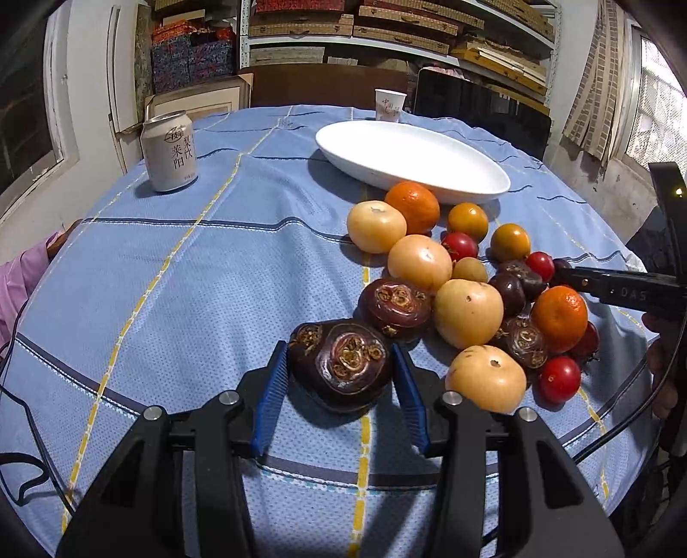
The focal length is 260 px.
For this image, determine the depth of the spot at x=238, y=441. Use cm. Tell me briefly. The spot at x=238, y=441 lies at roughly 5.9 cm from the camera.
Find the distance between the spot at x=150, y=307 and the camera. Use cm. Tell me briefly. From the lens, the spot at x=150, y=307 is about 14.0 cm away.
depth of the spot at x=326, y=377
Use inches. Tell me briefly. The range from the camera to the spot at x=326, y=377 is 3.9 in.
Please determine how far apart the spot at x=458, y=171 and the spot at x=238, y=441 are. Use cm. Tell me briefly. The distance separating the spot at x=458, y=171 and the spot at x=238, y=441 is roughly 39.0 cm.
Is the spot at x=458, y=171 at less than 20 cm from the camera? No.
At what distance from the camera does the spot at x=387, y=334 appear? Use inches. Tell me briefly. The camera is separated from the spot at x=387, y=334 by 5.1 in.
